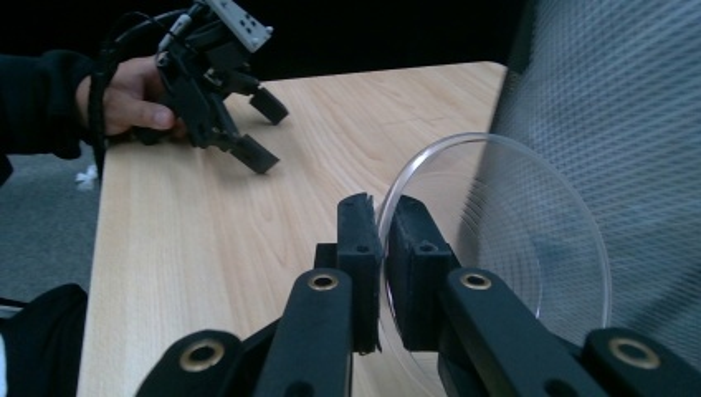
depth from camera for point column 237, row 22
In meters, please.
0.280 m
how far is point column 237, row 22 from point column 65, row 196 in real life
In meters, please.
1.273 m
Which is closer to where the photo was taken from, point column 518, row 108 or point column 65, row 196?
point column 518, row 108
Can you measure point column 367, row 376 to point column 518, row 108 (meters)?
0.172 m
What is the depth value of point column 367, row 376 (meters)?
0.208 m
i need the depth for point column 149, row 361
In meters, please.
0.206 m
